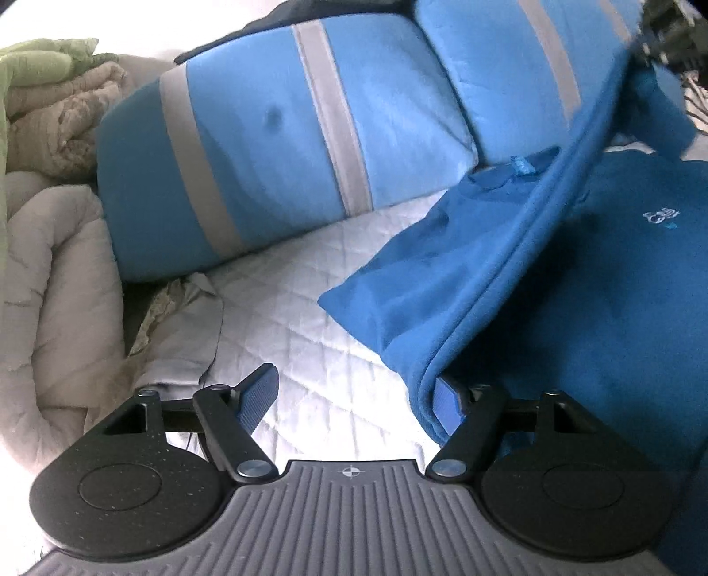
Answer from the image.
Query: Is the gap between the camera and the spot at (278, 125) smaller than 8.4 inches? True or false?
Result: false
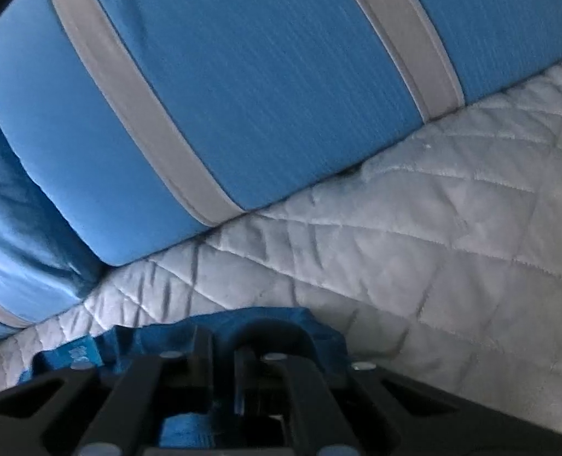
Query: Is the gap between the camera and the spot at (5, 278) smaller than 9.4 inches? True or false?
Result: false
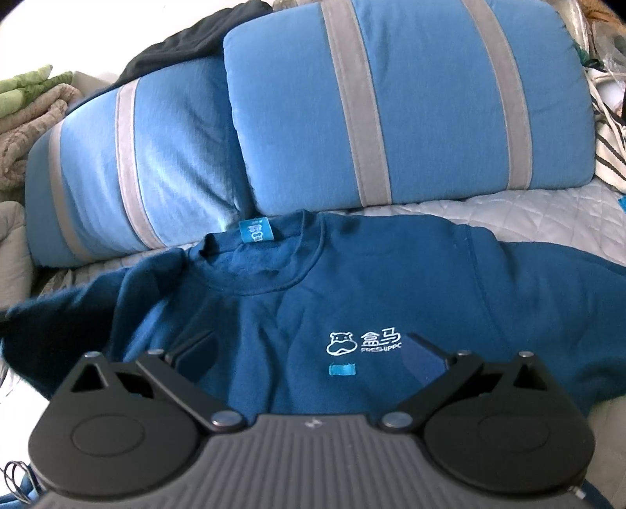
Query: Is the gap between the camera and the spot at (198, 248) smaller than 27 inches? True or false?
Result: true
